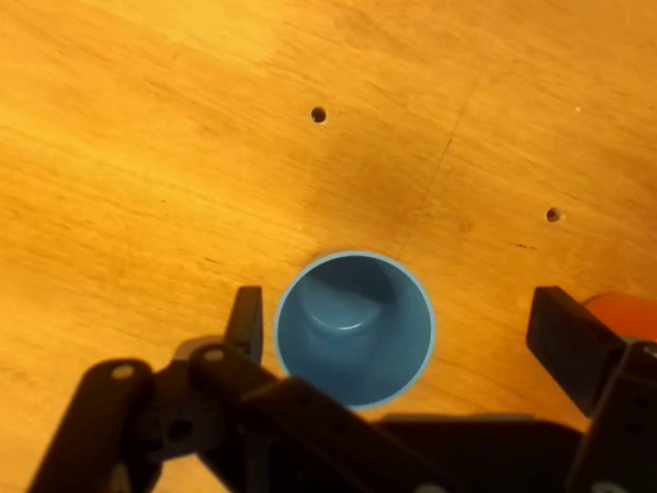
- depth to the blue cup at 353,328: 0.332 meters
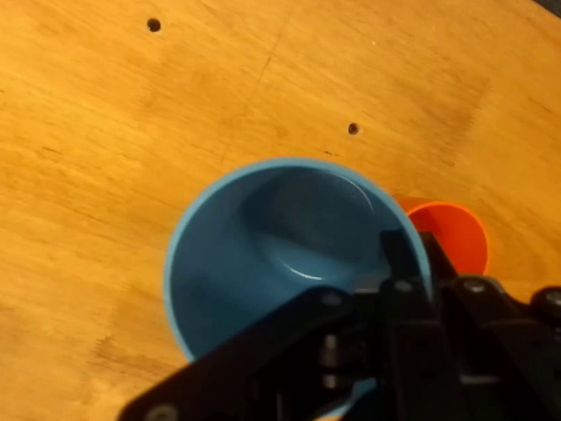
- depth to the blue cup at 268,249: 0.205 meters
